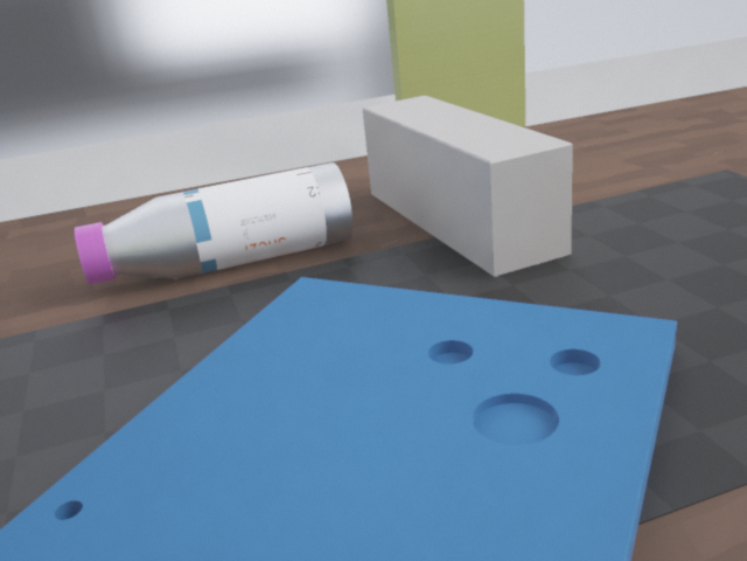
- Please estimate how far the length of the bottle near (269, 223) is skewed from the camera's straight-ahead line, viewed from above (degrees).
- 73°
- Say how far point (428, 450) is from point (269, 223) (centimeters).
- 19 cm
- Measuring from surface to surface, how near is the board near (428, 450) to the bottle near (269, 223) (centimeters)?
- 4 cm
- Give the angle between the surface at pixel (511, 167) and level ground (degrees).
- 90°
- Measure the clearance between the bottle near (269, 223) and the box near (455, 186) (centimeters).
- 4 cm
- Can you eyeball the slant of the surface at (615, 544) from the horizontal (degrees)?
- 0°
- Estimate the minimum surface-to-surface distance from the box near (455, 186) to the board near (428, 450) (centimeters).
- 4 cm
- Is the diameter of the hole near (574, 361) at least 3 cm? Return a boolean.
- false
